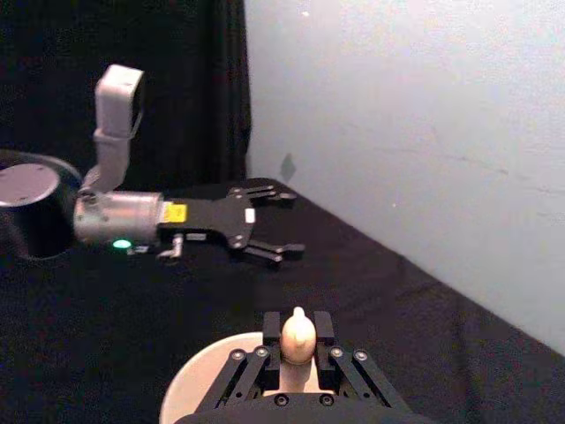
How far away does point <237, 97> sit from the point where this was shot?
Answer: 921 mm
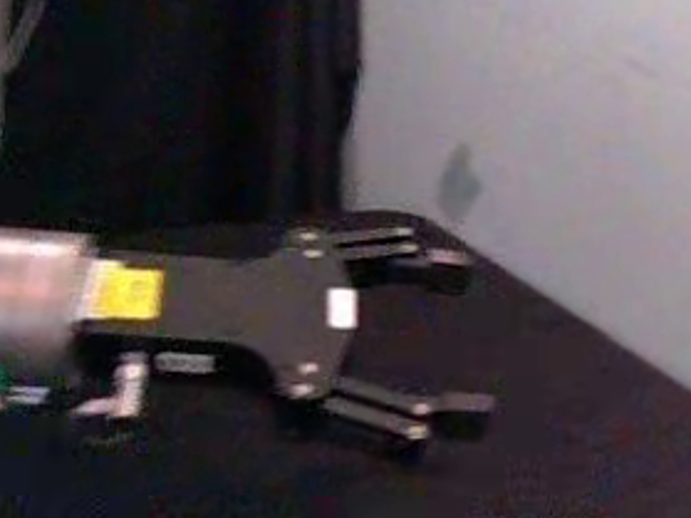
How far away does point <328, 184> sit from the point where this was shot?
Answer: 1022 mm
